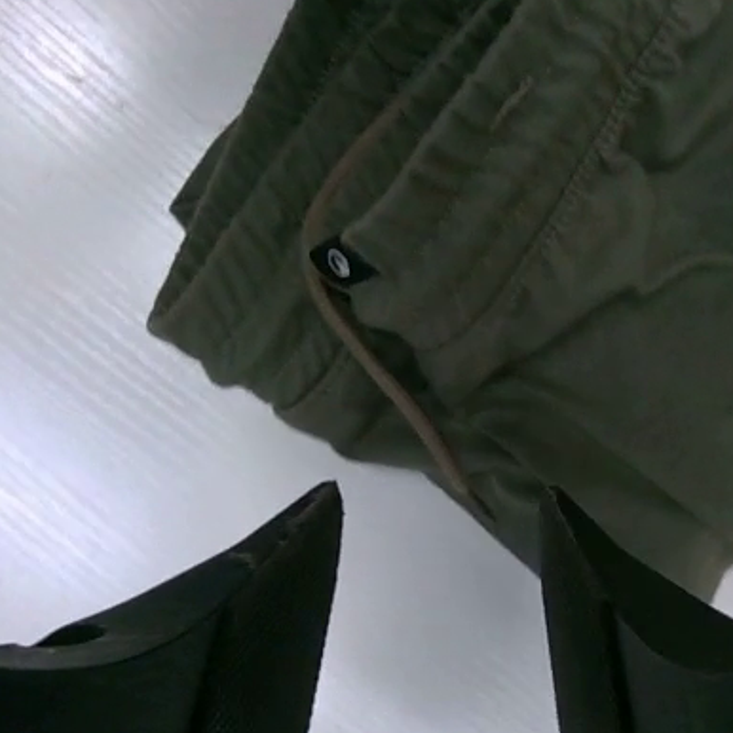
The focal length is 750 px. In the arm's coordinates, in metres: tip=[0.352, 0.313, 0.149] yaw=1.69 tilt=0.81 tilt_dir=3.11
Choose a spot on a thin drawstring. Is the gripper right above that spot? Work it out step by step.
Thin drawstring: pixel (384, 375)
Where the gripper would land: (407, 441)
Error right in the picture ≈ -0.007 m
Error up in the picture ≈ 0.022 m
Picture right, in the arm's axes = (cos(yaw), sin(yaw)) = (cos(1.69), sin(1.69)) = (-0.119, 0.993)
Picture up, in the arm's axes = (-sin(yaw), cos(yaw)) = (-0.993, -0.119)
Move = error right · picture right + error up · picture up = -0.007 · (-0.119, 0.993) + 0.022 · (-0.993, -0.119) = (-0.021, -0.010) m
New position = tip + move = (0.352, 0.313) + (-0.021, -0.010) = (0.331, 0.303) m
Length of the move = √((-0.021)² + (-0.010)²) = 0.023 m
Lined up (within 0.02 m)? 0.023 ≥ 0.02, so no
